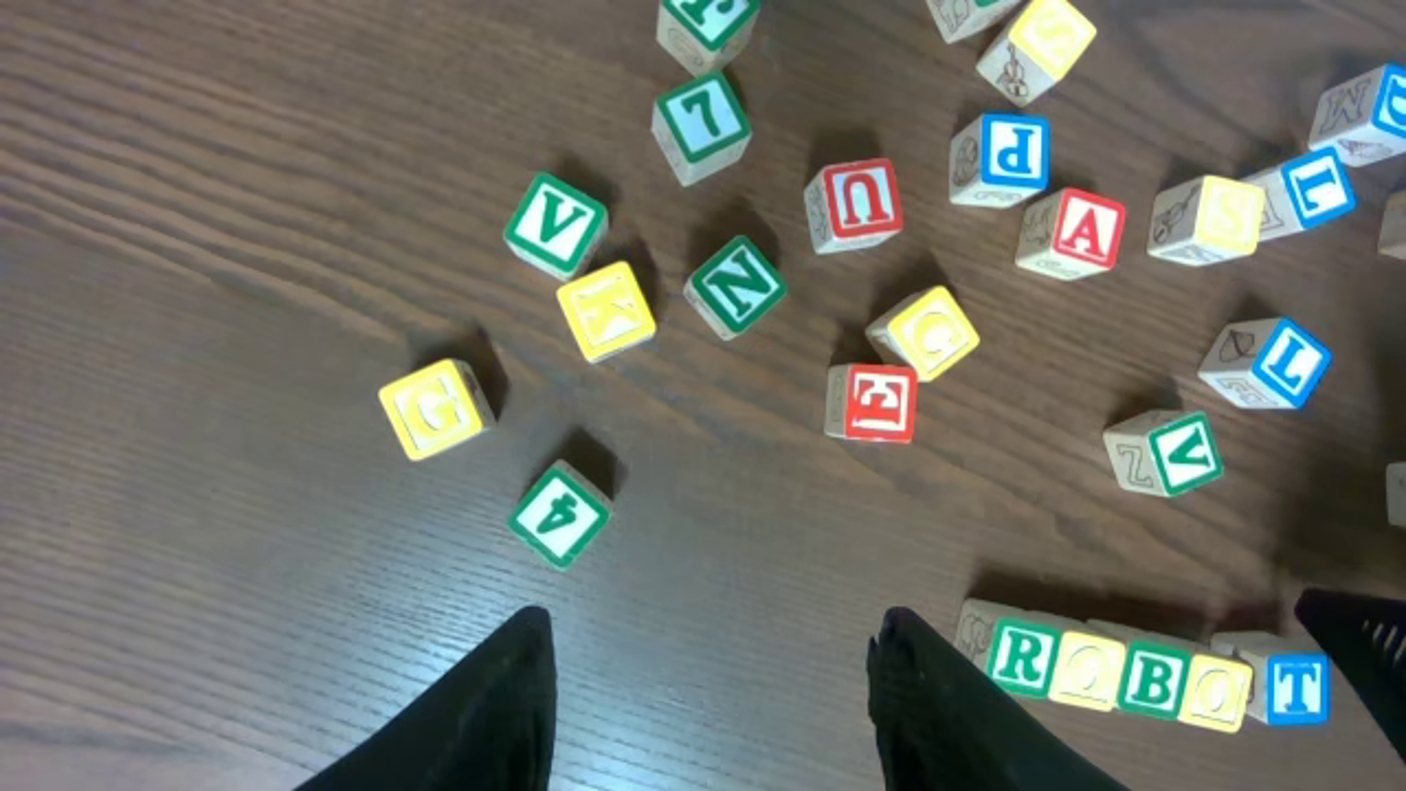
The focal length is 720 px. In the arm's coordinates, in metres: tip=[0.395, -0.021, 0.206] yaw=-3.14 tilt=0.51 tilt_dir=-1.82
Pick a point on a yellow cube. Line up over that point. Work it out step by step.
Yellow cube: at (1090, 658)
Spot straight below the gripper: (635, 490)
Offset right in the picture ≈ 0.191 m
Offset up in the picture ≈ -0.067 m
Picture right, in the arm's axes = (cos(yaw), sin(yaw)) = (cos(-3.14), sin(-3.14)) = (-1.000, -0.002)
Picture up, in the arm's axes = (-sin(yaw), cos(yaw)) = (0.002, -1.000)
Move = offset right × picture right + offset up × picture up = 0.191 × (-1.000, -0.002) + (-0.067) × (0.002, -1.000) = (-0.191, 0.067) m
Goal = tip + move = (0.395, -0.021) + (-0.191, 0.067) = (0.204, 0.046) m
Distance to move = √((-0.191)² + 0.067²) = 0.202 m
Already lined up (within 0.02 m)? 0.202 ≥ 0.02, so no
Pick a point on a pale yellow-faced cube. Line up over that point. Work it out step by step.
Pale yellow-faced cube: at (603, 297)
Spot straight below the gripper: (635, 490)
Offset right in the picture ≈ -0.015 m
Offset up in the picture ≈ 0.077 m
Picture right, in the arm's axes = (cos(yaw), sin(yaw)) = (cos(-3.14), sin(-3.14)) = (-1.000, -0.002)
Picture up, in the arm's axes = (-sin(yaw), cos(yaw)) = (0.002, -1.000)
Move = offset right × picture right + offset up × picture up = -0.015 × (-1.000, -0.002) + 0.077 × (0.002, -1.000) = (0.015, -0.077) m
Goal = tip + move = (0.395, -0.021) + (0.015, -0.077) = (0.410, -0.098) m
Distance to move = √(0.015² + (-0.077)²) = 0.078 m
Already lined up (within 0.02 m)? 0.078 ≥ 0.02, so no
